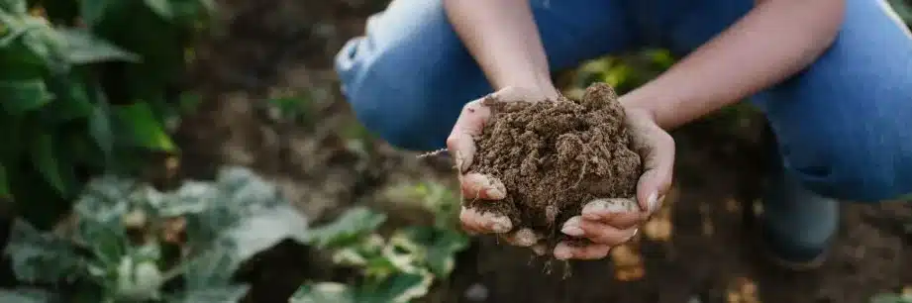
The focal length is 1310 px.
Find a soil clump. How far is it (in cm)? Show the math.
Position in the image: (557, 158)
Edges: (463, 198), (628, 133)
Size in the image = sqrt((628 - 463)**2 + (198 - 133)**2) = 177 px
Real size ~ 14.5 cm
Distance = focal length * real size / size in the image = 1310 * 14.5 / 177 = 107.3 cm
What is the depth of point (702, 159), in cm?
159.6
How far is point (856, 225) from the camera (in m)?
1.52
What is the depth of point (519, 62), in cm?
114.5
